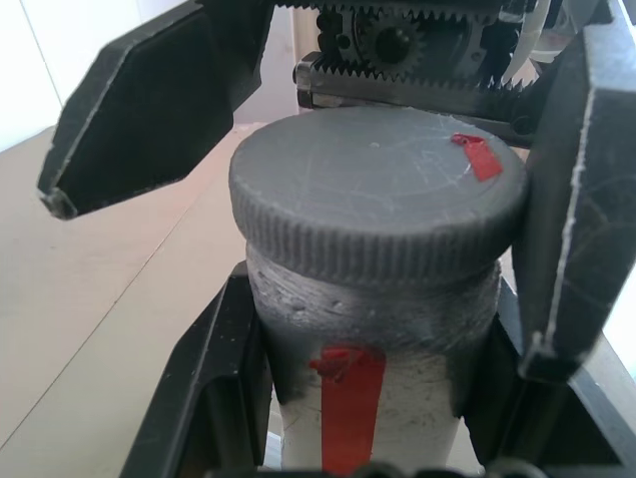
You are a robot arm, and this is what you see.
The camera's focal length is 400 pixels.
Operator: Where along the depth axis is the jar at [374, 328], counting from the camera in cm? Answer in JSON.
Robot: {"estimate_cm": 5.8}
Operator: What depth would a depth sensor at the camera report for the spot at pixel [433, 387] in cm? Answer in JSON.
Robot: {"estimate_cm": 6.6}
Operator: Say the depth of the spot at pixel [461, 351]. (in cm) Answer in JSON.
Robot: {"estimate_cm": 6.3}
Operator: What's the 3D distance the jar at [374, 328] to the spot at pixel [447, 13] in cm? Answer in JSON.
Robot: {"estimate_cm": 7.1}
Operator: How much further from the camera does the spot at pixel [489, 69] appear to be than the spot at pixel [607, 426] in cm? Answer in JSON.
Robot: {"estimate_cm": 3.1}
Operator: In this image, which is closer: the spot at pixel [42, 64] or the spot at pixel [216, 26]? Answer in JSON.
Robot: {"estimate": "spot at pixel [216, 26]"}
